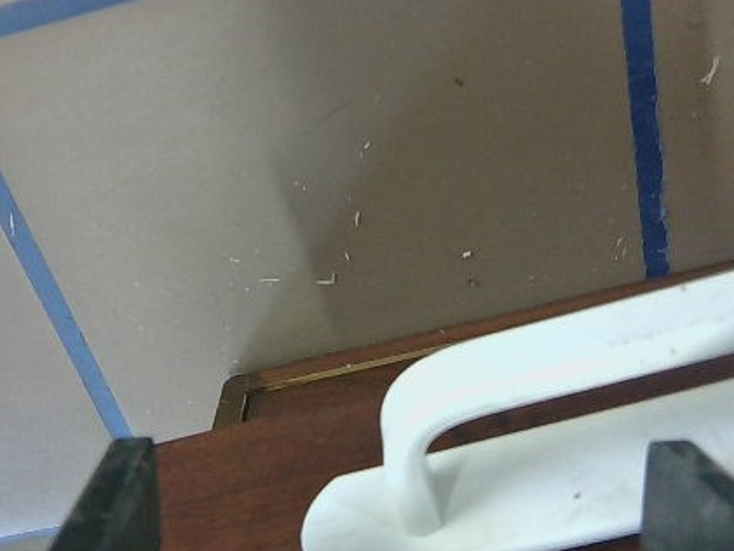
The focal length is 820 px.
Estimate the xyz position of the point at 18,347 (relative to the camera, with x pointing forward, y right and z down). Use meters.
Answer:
(0.341, -0.147, 0.031)

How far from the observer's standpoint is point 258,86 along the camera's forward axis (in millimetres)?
284

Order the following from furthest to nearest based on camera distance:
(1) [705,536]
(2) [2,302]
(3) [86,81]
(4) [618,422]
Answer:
(2) [2,302], (3) [86,81], (4) [618,422], (1) [705,536]

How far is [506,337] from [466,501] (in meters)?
0.05

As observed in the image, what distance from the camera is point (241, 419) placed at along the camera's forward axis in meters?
0.32

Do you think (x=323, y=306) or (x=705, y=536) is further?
(x=323, y=306)

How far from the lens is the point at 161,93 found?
0.934 ft

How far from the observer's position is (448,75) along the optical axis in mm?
282

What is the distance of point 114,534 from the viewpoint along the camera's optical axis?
0.12 meters

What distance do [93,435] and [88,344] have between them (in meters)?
0.05

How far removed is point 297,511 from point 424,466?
0.174ft

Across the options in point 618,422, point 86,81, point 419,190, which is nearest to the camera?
point 618,422

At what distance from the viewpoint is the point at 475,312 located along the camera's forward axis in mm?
334

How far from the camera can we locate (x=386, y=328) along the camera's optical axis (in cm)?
33.8

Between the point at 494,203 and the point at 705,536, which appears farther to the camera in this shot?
the point at 494,203

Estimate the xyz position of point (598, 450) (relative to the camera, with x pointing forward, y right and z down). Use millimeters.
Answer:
(205, 57, 43)

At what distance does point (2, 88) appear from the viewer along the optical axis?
11.13 inches

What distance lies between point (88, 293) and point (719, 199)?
24.8 cm

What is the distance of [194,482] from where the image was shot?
0.798 ft

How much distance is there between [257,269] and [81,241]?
0.07m

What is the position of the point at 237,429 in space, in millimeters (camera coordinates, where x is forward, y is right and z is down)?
(256, -40, 48)

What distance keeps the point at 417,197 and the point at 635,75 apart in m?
0.09

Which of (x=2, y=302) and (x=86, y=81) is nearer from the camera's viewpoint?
(x=86, y=81)
